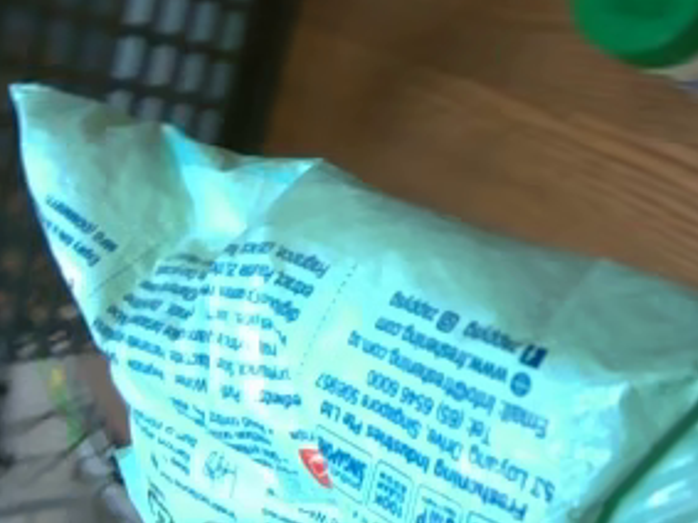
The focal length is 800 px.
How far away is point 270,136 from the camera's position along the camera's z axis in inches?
25.39

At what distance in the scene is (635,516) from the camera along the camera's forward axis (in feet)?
0.22

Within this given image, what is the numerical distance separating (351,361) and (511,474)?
20mm

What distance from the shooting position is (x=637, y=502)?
0.215ft

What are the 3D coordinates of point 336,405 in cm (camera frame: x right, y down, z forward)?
(-0.1, 1.4, 7.8)

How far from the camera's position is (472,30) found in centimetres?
47.2

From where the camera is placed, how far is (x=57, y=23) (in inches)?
20.84

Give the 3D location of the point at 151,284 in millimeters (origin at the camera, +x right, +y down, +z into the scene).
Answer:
(-23, 3, 102)

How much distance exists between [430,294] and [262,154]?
58.3 cm

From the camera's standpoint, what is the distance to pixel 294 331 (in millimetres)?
84

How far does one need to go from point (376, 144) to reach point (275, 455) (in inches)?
18.25

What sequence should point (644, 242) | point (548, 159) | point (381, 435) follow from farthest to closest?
1. point (548, 159)
2. point (644, 242)
3. point (381, 435)

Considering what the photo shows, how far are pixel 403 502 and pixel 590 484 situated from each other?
0.02 meters

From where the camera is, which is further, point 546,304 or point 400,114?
point 400,114

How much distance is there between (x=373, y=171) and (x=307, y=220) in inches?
17.62

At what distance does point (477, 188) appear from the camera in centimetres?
45.8

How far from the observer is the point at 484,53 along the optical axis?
18.22 inches

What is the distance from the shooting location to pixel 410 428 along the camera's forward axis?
0.238 ft

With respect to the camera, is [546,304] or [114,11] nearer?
[546,304]

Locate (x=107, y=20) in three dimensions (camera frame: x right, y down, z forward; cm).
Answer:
(-15.1, -15.4, 54.6)

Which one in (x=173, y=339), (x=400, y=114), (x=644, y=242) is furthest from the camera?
(x=400, y=114)

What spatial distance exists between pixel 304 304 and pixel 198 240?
2.5 centimetres

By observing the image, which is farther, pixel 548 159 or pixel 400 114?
pixel 400 114
